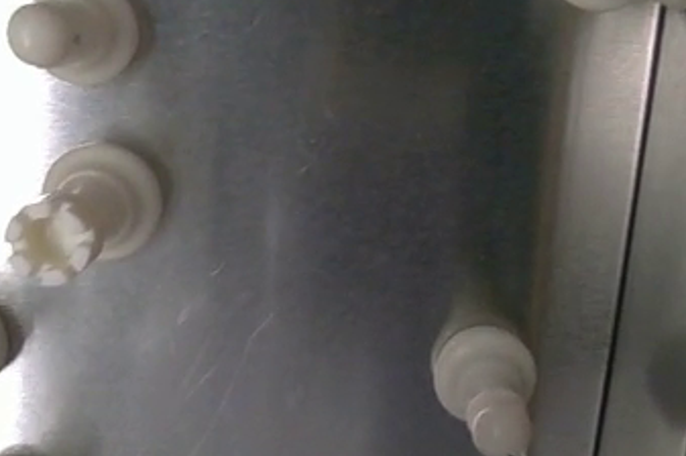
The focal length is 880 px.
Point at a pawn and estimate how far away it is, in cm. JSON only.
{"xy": [485, 385], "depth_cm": 13.0}
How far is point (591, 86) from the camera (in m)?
0.130
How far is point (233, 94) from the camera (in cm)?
13.0
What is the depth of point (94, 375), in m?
0.141
